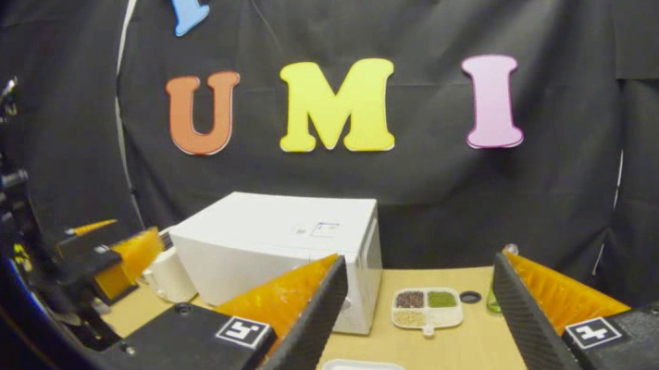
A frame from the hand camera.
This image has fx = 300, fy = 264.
Where along the depth axis is the surface at <509, 361>, counting from the camera? In millimeters, please. Leave out the unit.
391
If I'm looking through this camera, how far away is the surface at <251, 163>? In millimeters, please. Leave out the unit.
899
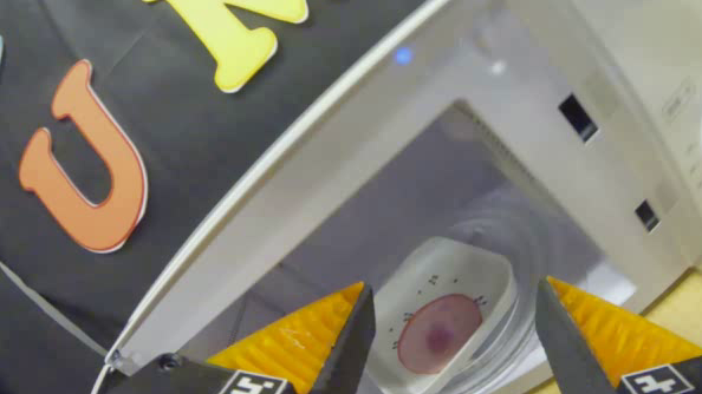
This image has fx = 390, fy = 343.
Where along the depth axis is the surface at <418, 25>, counting from the camera? In millimeters, please. Leave out the unit.
110
If I'm looking through this camera, how far away is the surface at <496, 76>? In millimeters, please. Leave out the unit.
123
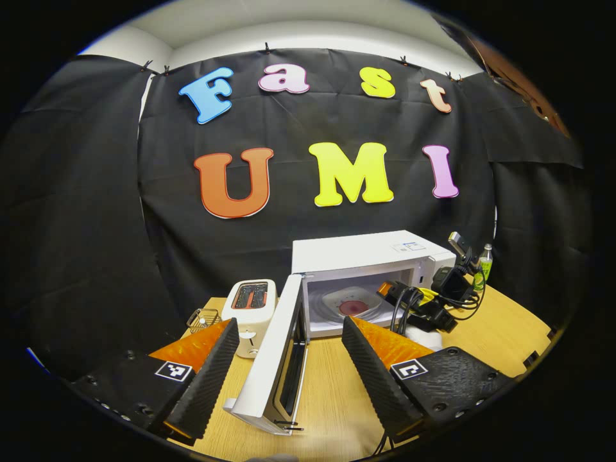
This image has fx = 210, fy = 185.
Where along the depth axis is the surface at <255, 377>, counting from the camera? In millimeters, please. Leave out the unit.
142
If I'm looking through this camera, how far away is the surface at <254, 197>? In millimeters, please. Leave out the unit.
705
